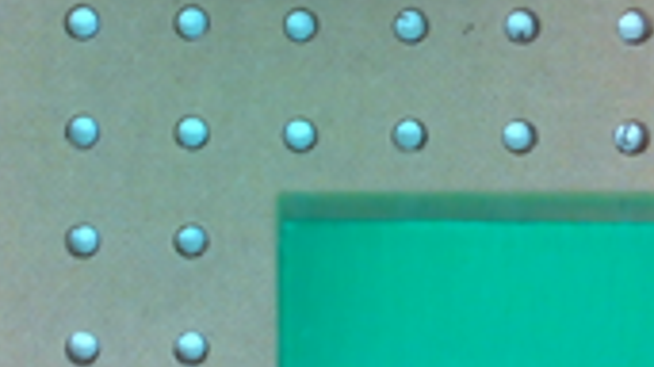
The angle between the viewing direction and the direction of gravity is 7 degrees.
